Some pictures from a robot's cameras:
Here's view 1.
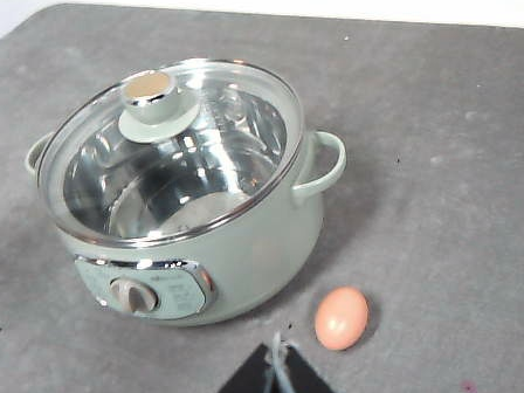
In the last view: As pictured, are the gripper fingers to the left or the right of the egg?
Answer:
left
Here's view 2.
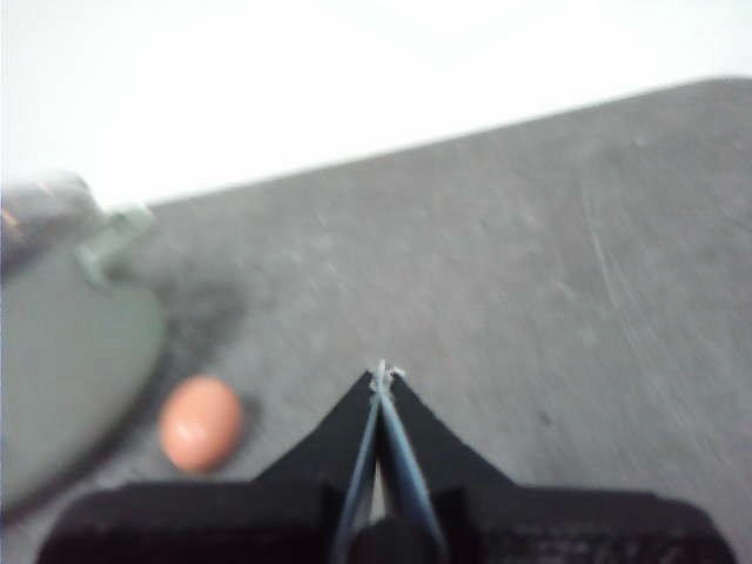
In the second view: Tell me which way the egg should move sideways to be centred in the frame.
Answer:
right
